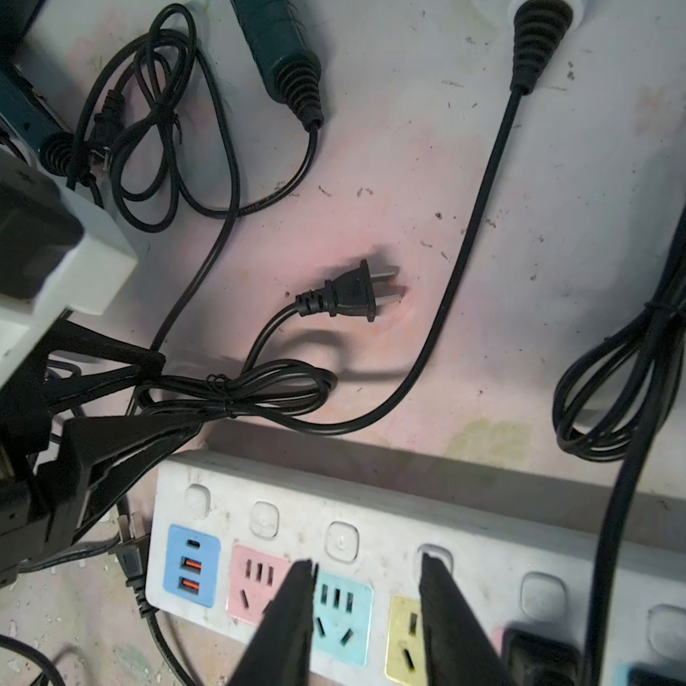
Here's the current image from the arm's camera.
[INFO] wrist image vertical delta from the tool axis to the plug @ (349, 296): up 2.5 centimeters
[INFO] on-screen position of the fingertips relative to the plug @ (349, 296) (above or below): below
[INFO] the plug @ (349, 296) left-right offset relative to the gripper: left 0.5 centimeters
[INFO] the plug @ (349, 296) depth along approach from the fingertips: 12.5 centimeters
